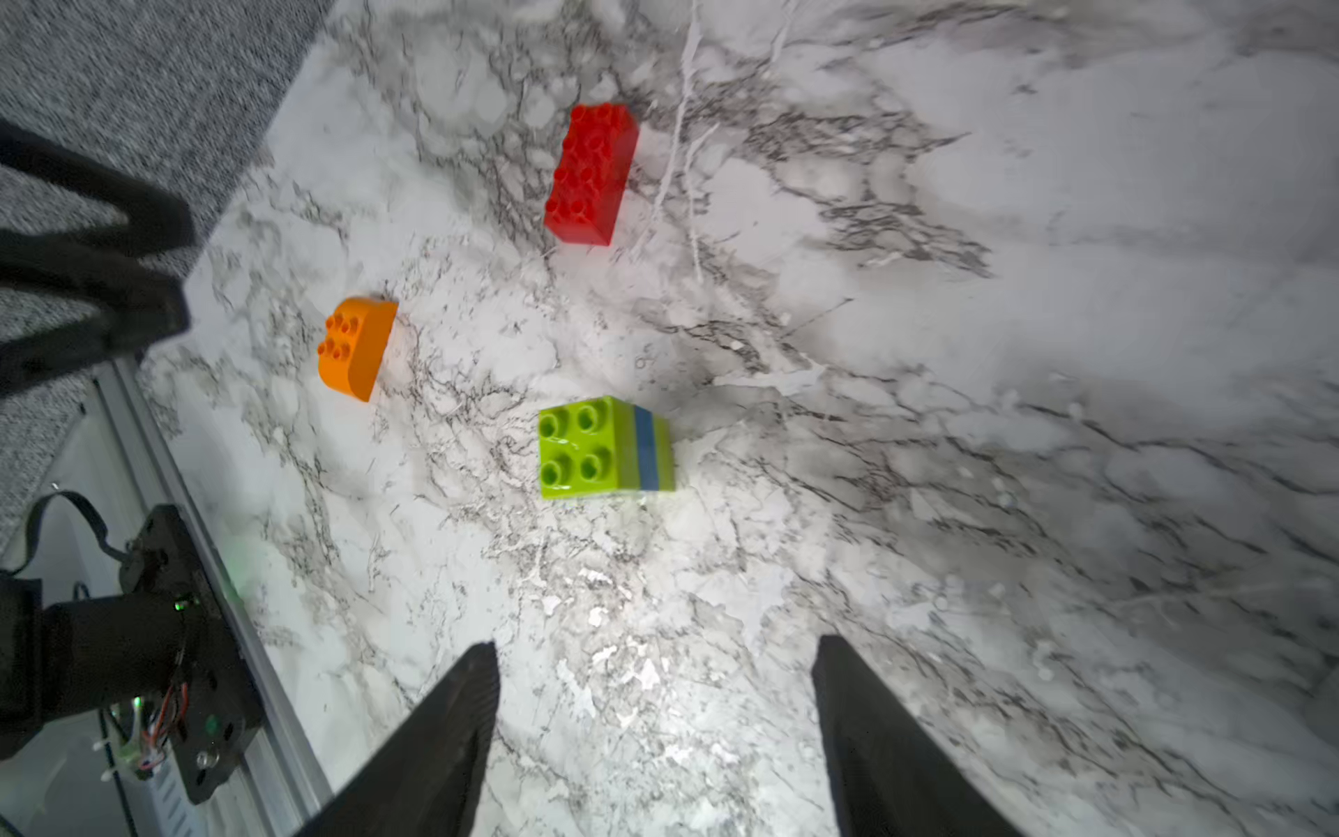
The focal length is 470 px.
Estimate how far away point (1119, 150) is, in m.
0.171
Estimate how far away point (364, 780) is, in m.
0.063
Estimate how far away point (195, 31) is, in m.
0.396
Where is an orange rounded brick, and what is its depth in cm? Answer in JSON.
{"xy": [356, 346], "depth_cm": 29.4}
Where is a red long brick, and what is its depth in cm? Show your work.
Location: (591, 173)
Opposite edges: (558, 164), (626, 181)
Span in pixels = sqrt((626 - 558)^2 + (181 - 164)^2) = 70 px
True span: about 3.7 cm
Depth = focal length * true span / span in pixels = 470 * 3.7 / 70 = 24.8 cm
